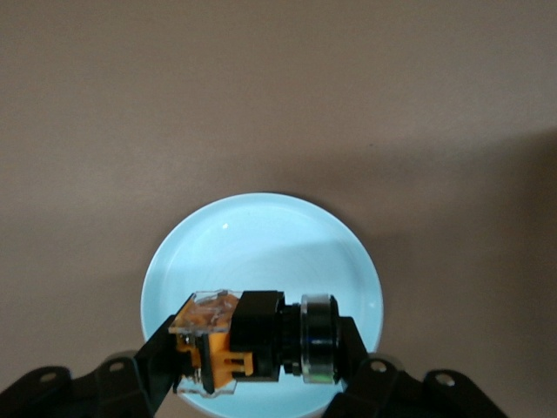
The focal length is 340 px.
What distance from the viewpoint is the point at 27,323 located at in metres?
0.277

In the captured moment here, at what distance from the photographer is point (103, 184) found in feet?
0.871

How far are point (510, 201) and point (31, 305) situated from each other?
404 millimetres

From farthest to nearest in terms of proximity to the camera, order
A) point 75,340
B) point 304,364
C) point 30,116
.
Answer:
point 75,340 → point 30,116 → point 304,364

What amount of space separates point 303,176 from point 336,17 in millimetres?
123

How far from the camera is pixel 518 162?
27.2 cm

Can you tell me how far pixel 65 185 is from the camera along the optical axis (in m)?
0.265

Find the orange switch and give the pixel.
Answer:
(252, 341)

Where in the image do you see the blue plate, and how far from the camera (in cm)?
(261, 235), 26.7 cm

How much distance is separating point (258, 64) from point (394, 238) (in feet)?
0.575

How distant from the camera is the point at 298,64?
0.259m

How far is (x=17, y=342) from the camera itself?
0.279m

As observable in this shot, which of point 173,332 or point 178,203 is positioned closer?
point 173,332

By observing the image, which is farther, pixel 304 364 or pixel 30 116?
pixel 30 116

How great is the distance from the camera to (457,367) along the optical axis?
29.2cm

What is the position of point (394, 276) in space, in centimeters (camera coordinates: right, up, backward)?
(9.5, -5.3, -28.1)

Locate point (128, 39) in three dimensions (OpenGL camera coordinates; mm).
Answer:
(-116, 131, -254)

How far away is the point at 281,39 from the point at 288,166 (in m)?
0.097

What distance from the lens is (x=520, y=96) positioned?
0.266 metres
